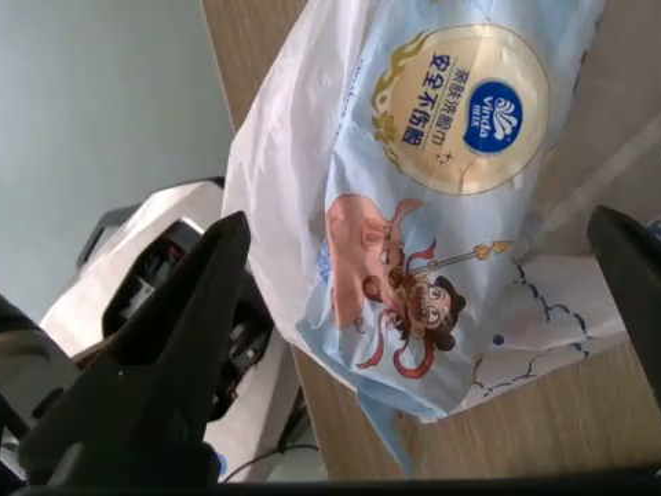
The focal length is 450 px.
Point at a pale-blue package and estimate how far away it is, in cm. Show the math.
Location: (457, 108)
Endpoints: (333, 149), (524, 212)
Apparent size = sqrt((524 - 333)^2 + (212 - 149)^2) = 201 px
Real size ≈ 6.8 cm
Depth = focal length * real size / apparent size = 450 * 6.8 / 201 = 15.2 cm
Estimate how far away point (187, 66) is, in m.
1.078
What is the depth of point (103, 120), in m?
1.135
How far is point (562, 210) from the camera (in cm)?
23.2
